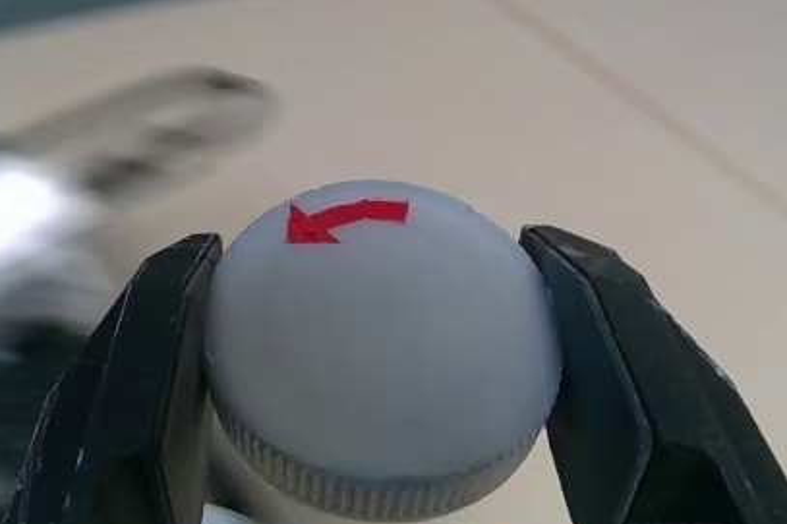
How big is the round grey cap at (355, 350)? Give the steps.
Actual size ≈ 4.8 cm
Edge pixels: (207, 350), (557, 350)
Size in the image = 557 − 207 = 350 px
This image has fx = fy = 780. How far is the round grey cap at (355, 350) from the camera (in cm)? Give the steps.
Distance from the camera = focal length × actual size ÷ size in the image = 780 × 4.8 ÷ 350 = 10.7 cm
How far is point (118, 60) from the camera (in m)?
0.651
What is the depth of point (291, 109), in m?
0.599
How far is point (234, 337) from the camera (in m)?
0.106
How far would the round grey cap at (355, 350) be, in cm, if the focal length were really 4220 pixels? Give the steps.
Distance from the camera = focal length × actual size ÷ size in the image = 4220 × 4.8 ÷ 350 = 57.9 cm
